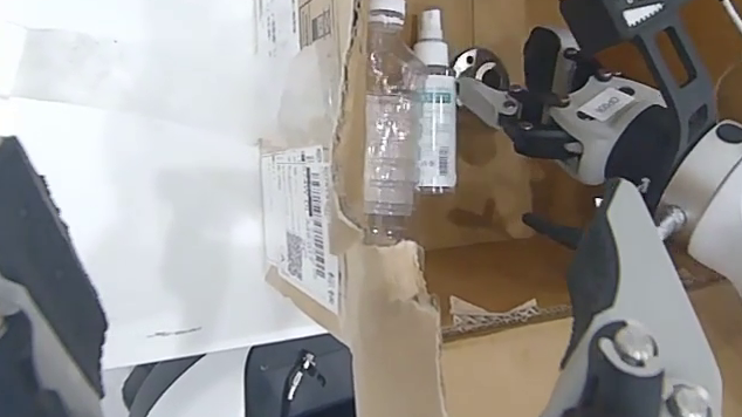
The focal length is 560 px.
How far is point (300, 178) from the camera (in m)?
0.306
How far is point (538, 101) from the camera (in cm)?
37.0
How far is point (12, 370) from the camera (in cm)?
7.3
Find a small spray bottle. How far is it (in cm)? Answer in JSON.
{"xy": [438, 93], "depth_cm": 39.6}
